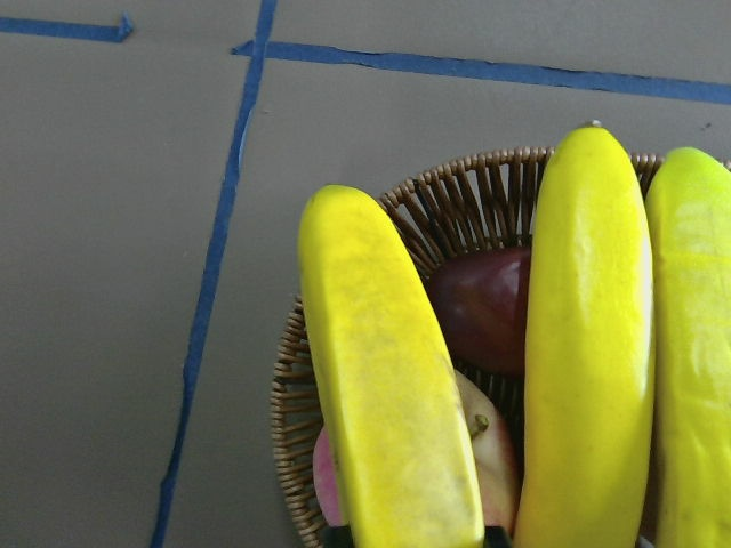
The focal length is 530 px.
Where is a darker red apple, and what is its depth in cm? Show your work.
Position in the image: (478, 290)
Endpoints: (473, 365), (479, 252)
Span in the image = √((479 - 473)² + (365 - 252)²) = 113 px
True span ≈ 4.8 cm
Distance from the camera = focal length · true span / span in the image = 530 · 4.8 / 113 = 22.5 cm
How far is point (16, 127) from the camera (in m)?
0.34
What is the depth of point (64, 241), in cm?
32.6
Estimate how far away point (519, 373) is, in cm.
21.7
